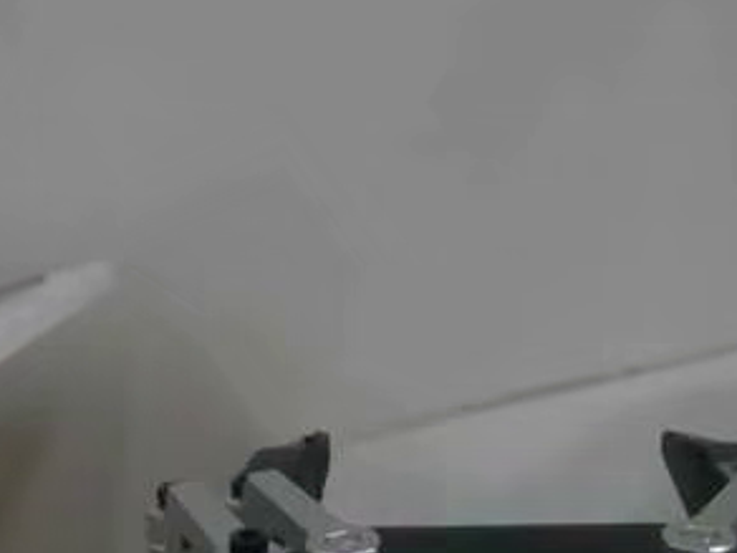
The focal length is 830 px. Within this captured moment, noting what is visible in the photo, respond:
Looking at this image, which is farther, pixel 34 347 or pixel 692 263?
pixel 34 347

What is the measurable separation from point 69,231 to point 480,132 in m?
0.34

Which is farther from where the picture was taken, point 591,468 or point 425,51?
point 425,51

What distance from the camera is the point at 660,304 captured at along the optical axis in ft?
2.18

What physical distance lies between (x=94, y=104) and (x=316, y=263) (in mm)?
214

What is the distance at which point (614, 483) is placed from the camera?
533 mm

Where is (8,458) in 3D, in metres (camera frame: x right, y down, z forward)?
(-0.312, 0.158, 0.764)

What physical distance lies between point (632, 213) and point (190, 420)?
41.2 cm

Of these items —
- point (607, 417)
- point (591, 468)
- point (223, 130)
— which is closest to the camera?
point (591, 468)

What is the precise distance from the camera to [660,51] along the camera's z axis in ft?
2.01

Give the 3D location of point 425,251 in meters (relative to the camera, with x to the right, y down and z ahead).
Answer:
(0.047, -0.021, 0.675)

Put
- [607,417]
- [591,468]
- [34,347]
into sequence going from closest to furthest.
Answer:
1. [591,468]
2. [607,417]
3. [34,347]

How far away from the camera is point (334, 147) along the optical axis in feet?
2.17

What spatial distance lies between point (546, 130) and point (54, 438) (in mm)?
497

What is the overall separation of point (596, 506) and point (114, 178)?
0.45 metres

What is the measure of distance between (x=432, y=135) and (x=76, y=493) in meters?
0.45

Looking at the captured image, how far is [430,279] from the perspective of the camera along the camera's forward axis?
0.68 meters

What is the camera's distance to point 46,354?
0.73 meters

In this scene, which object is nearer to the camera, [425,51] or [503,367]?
[425,51]

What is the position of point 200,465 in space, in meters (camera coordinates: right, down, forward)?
(-0.144, 0.164, 0.747)

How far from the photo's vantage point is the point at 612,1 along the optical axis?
608 millimetres

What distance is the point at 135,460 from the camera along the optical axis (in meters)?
0.75

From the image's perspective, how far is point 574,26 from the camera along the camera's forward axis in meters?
0.62
